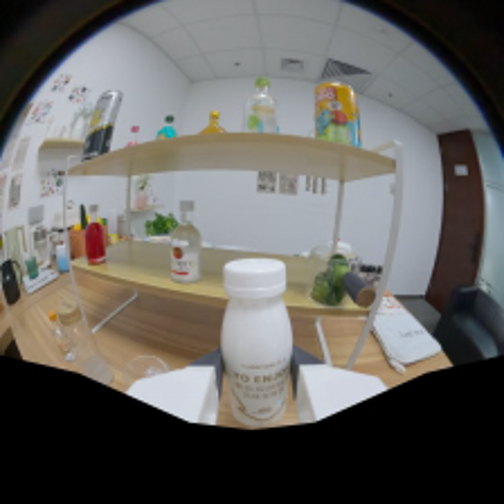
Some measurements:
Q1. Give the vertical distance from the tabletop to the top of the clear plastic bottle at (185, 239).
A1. 9.9 inches

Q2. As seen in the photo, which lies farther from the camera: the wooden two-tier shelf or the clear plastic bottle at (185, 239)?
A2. the wooden two-tier shelf

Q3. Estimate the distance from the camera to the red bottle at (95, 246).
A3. 9.5 inches

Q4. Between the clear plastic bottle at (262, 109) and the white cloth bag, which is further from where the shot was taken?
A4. the white cloth bag

